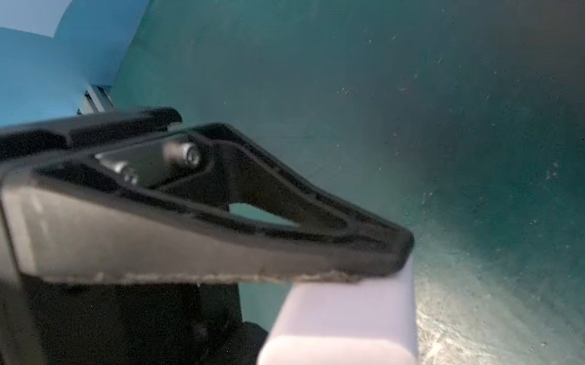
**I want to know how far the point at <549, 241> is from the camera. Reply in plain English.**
The point at <549, 241> appears at a camera distance of 21.1 centimetres.

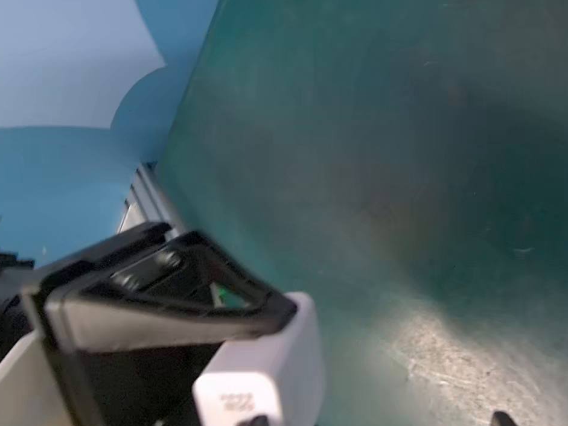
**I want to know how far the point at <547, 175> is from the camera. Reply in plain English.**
The point at <547, 175> appears at a camera distance of 23.3 centimetres.

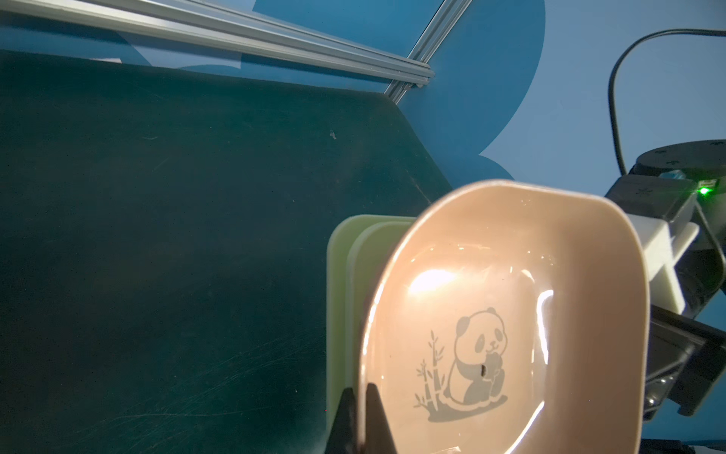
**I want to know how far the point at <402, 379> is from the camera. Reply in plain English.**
The point at <402, 379> appears at a camera distance of 12.9 centimetres.

